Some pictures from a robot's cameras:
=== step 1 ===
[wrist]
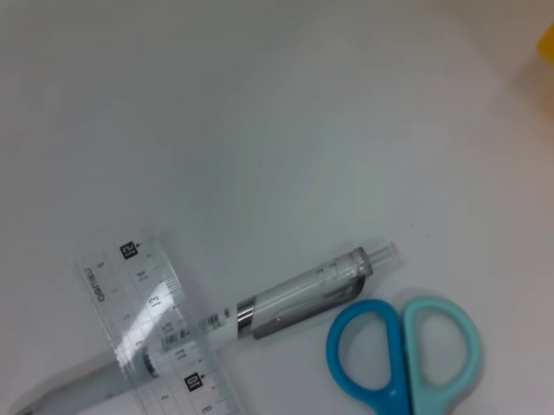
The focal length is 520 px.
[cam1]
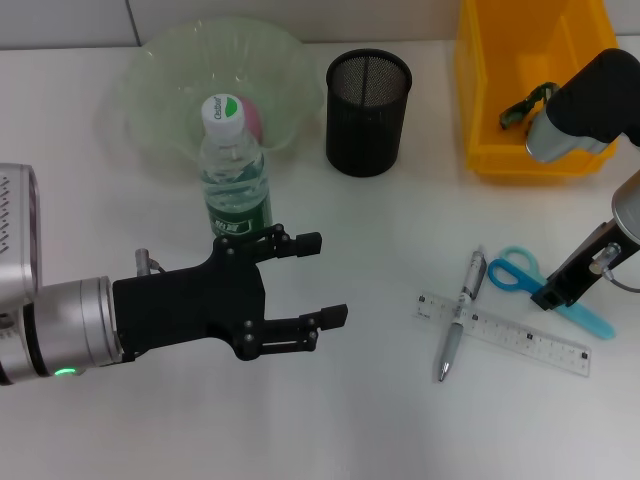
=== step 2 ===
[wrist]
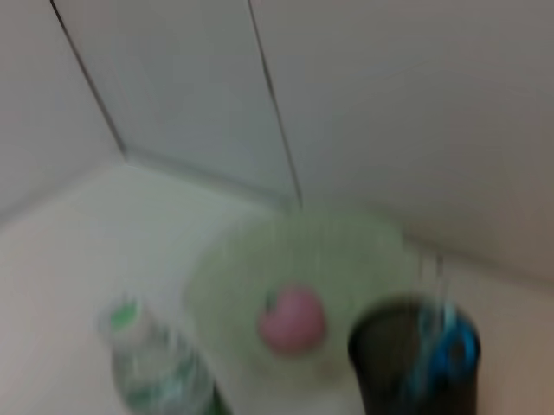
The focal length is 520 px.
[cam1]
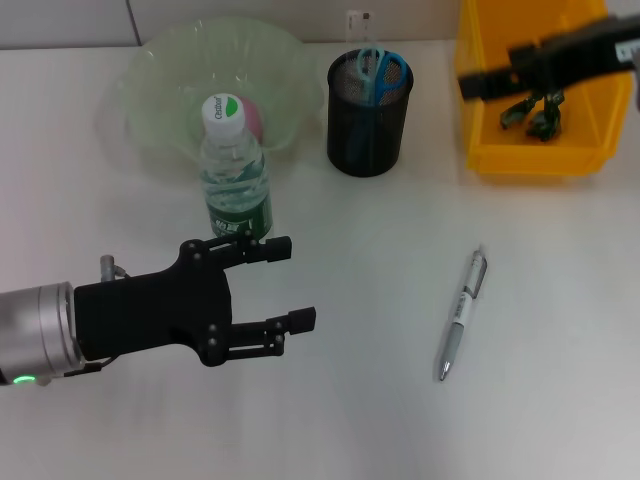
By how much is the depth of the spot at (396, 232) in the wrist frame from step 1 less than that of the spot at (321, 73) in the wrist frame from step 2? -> 296 mm.
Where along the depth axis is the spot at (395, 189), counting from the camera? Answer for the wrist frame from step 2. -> Roughly 524 mm.
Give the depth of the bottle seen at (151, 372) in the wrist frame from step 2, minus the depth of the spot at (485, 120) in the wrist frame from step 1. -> 124 mm.
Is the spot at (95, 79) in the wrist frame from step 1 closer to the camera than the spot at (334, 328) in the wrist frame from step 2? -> Yep.
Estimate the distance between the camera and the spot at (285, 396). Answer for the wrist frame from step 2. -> Roughly 438 mm.
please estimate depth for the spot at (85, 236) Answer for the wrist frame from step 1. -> Roughly 199 mm.
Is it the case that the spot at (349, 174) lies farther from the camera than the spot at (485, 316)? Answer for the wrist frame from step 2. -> Yep.
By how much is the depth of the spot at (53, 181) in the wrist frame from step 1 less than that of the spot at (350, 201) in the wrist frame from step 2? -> 376 mm.
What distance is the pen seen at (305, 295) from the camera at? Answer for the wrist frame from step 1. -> Roughly 182 mm.
